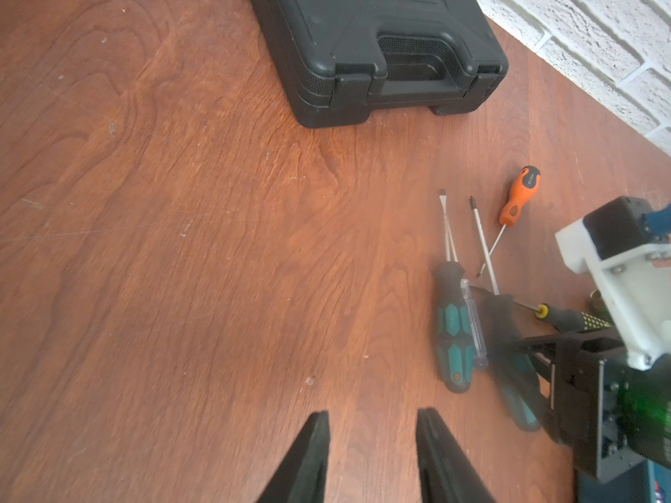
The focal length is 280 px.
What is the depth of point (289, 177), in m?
0.24
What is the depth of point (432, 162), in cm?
30.3
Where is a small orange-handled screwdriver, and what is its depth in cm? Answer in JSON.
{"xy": [525, 185], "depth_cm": 32.1}
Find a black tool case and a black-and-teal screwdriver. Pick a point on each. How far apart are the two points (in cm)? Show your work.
Black tool case: pixel (363, 56), depth ≈ 22.0 cm
Black-and-teal screwdriver: pixel (455, 350), depth ≈ 22.3 cm
Difference in the image plane ≈ 22.7 cm
Depth difference = 22.3 - 22.0 = 0.3 cm
Distance = √(difference in the image plane² + depth difference²) = √(22.7² + 0.3²) = 22.7 cm
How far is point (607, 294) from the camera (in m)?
0.19
